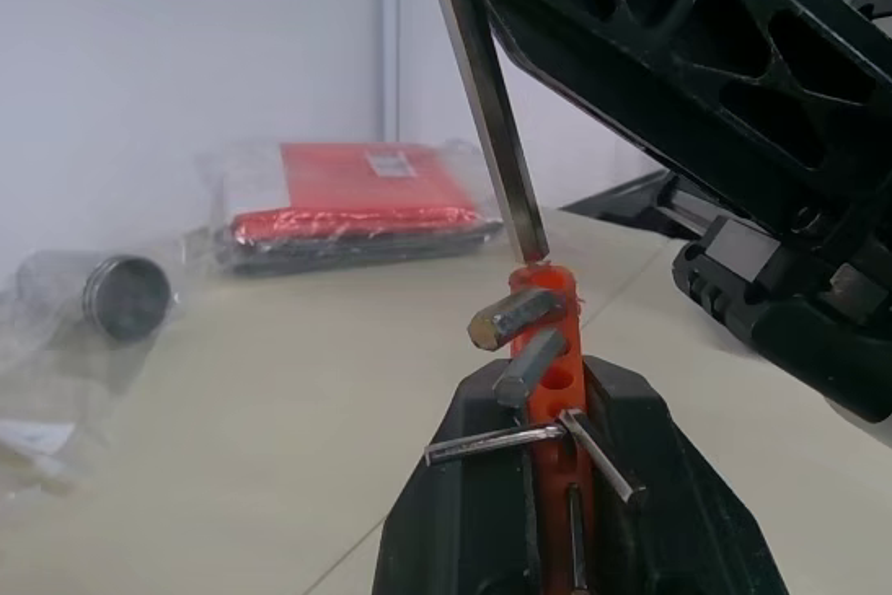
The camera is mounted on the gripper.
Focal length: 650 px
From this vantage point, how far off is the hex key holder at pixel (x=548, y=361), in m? 0.079 m
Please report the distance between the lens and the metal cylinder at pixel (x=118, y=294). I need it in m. 0.412 m
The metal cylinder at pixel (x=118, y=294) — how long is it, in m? 0.104 m
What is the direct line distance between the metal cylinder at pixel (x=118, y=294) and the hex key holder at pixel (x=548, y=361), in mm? 413 mm
